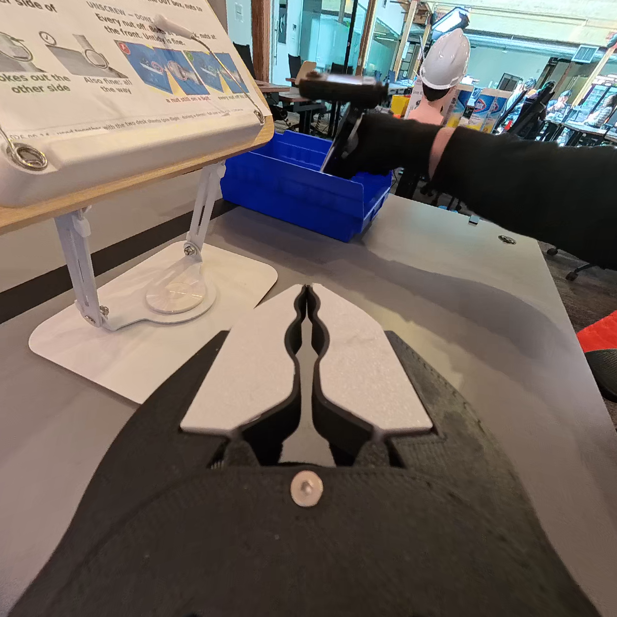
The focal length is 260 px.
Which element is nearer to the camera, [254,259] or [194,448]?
[194,448]

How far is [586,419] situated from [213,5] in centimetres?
731.9

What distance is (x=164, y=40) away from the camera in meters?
0.203

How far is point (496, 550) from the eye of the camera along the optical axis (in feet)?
0.137

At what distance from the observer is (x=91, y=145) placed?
0.122m

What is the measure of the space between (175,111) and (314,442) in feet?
0.896

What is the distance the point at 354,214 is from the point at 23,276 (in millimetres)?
431

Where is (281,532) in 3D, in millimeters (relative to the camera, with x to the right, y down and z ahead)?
(-5, 38, 43)

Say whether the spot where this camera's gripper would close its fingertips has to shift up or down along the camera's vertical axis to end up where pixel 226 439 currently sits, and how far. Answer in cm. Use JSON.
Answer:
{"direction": "down", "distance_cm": 4.2}

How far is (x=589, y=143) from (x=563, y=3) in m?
2.628

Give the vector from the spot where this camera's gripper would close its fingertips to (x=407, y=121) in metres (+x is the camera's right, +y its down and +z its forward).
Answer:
(0.143, -0.258, 0.230)

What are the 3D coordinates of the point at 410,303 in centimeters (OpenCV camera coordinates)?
(13.9, -0.6, 35.2)

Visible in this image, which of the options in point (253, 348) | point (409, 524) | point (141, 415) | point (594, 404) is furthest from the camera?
point (594, 404)

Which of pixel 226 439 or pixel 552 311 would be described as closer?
pixel 226 439

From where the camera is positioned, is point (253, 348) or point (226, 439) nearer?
point (226, 439)

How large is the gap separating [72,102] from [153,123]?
43 mm

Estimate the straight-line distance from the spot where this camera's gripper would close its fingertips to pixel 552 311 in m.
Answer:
0.430

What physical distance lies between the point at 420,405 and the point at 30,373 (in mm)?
309

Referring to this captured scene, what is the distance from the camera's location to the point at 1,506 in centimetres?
16.0

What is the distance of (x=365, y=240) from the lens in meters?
0.465

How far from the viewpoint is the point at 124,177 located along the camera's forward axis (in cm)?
15.4

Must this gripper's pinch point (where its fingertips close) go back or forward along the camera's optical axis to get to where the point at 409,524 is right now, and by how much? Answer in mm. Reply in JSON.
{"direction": "back", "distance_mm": 98}

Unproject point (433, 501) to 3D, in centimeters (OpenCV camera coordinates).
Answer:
(2.3, 3.5, 4.7)

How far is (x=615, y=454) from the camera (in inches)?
9.17

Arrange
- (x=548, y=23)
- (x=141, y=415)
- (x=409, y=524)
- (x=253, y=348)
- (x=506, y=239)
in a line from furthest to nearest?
(x=548, y=23), (x=506, y=239), (x=253, y=348), (x=141, y=415), (x=409, y=524)

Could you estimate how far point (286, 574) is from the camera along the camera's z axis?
0.129 ft

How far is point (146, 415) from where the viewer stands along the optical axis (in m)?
0.066
